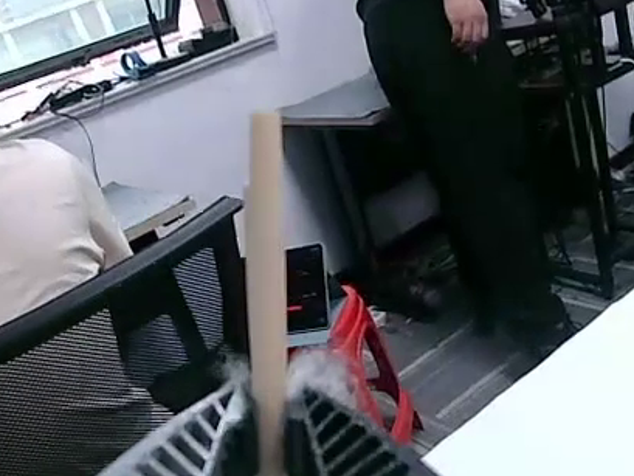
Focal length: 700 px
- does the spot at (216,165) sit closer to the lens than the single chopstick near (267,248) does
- no
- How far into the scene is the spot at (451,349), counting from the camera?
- approx. 6 ft
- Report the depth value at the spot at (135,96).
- approx. 7 ft
